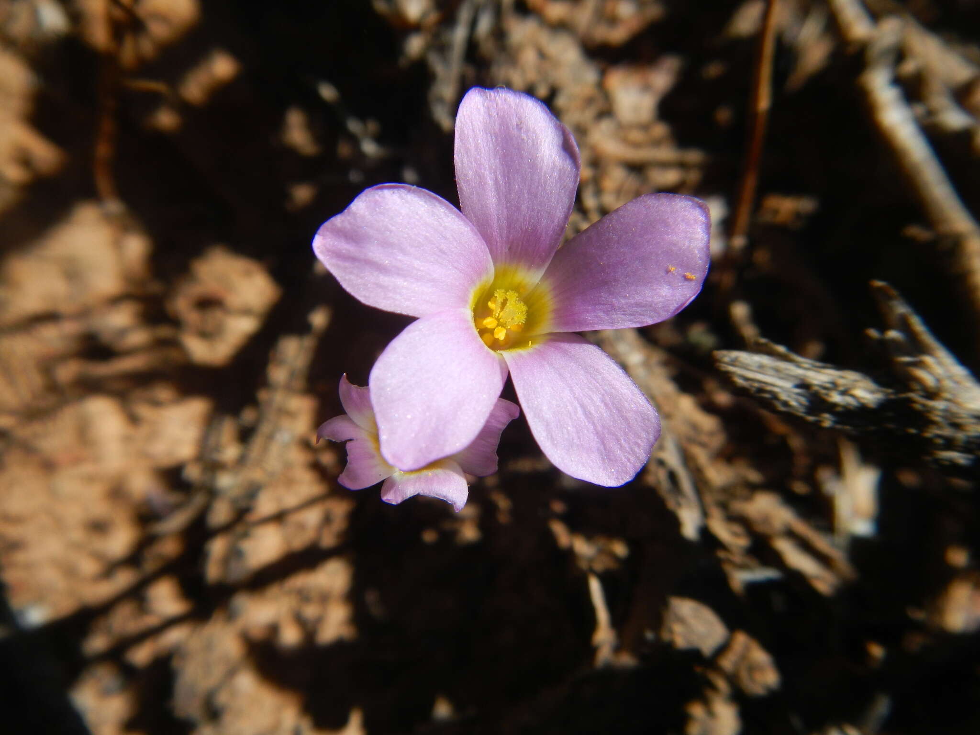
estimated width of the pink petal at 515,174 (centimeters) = 0.7
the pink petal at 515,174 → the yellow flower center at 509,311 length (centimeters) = 0.9
